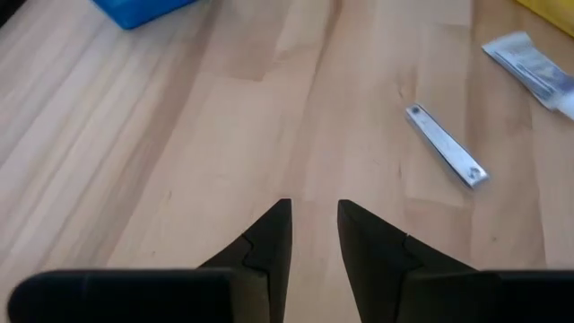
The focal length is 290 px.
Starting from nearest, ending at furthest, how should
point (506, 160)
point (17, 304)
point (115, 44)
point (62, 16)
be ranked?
1. point (17, 304)
2. point (506, 160)
3. point (115, 44)
4. point (62, 16)

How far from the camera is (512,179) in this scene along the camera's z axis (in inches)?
8.45

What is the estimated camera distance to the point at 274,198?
0.225 m

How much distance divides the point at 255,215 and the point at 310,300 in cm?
7.1

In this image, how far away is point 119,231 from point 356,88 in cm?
23.1

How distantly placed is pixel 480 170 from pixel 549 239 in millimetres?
63

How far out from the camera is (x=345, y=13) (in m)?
0.304

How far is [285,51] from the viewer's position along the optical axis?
0.949 ft

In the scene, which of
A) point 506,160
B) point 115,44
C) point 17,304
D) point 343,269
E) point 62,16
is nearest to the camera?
point 17,304

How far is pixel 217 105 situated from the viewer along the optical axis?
26.8 cm

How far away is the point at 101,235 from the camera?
0.224m

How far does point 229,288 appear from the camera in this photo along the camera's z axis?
36 millimetres

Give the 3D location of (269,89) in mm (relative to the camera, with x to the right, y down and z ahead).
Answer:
(-19, -70, 271)

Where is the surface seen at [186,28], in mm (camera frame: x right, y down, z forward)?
(-112, -149, 317)

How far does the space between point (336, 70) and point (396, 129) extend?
0.081 metres

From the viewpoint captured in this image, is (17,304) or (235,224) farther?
(235,224)

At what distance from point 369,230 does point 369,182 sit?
15.1cm

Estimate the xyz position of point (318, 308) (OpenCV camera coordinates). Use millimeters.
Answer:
(19, 95, 190)

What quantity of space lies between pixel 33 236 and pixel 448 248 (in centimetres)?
31.4

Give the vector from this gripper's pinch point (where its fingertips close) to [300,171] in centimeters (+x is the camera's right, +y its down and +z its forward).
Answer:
(-0.1, -1.3, 12.3)

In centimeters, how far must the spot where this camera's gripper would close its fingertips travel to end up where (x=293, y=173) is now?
12.3

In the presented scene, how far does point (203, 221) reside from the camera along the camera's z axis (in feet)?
0.729

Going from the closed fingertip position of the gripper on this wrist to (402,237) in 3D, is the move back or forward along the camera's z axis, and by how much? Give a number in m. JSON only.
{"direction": "back", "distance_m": 0.036}

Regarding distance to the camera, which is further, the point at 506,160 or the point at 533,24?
the point at 533,24

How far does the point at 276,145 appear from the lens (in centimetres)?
24.5

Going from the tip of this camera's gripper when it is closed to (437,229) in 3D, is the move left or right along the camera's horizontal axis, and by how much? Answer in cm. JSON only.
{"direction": "right", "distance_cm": 9.5}

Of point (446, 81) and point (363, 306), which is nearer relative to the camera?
point (363, 306)
